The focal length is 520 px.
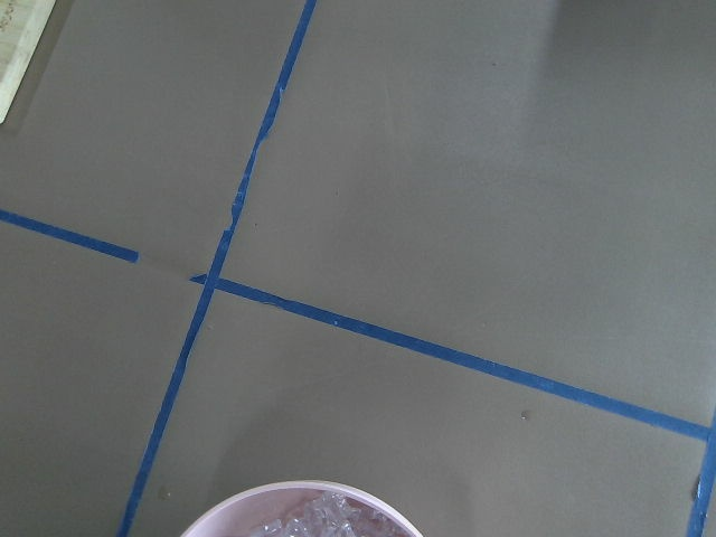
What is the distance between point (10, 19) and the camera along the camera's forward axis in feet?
1.623

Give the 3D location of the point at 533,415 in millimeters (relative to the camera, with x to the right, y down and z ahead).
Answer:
(130, 112, 388)

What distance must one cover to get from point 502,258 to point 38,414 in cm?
41.3

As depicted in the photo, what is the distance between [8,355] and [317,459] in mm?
291

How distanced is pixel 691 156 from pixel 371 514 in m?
0.361

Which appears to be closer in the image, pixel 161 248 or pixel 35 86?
pixel 161 248

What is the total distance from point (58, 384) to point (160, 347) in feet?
0.319

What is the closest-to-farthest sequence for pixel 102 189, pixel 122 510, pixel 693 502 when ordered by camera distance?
pixel 693 502
pixel 122 510
pixel 102 189

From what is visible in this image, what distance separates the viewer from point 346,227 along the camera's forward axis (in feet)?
1.415

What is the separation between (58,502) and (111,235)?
8.99 inches

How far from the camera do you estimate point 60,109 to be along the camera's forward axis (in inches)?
19.23

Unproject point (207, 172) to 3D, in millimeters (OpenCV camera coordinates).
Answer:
(-134, -83, 457)

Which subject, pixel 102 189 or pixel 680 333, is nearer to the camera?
pixel 680 333

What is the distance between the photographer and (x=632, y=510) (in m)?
0.368

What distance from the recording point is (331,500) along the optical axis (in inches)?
14.02

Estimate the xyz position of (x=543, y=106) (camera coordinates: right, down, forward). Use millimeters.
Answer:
(151, -131, 424)

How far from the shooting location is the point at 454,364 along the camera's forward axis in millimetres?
402

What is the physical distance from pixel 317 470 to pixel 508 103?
33.4 centimetres

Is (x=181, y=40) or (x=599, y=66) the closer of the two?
(x=599, y=66)

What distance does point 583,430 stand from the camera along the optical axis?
381mm

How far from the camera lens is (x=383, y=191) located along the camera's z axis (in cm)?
43.2

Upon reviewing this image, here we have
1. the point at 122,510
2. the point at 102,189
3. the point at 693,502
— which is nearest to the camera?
the point at 693,502

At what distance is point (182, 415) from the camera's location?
0.425 metres
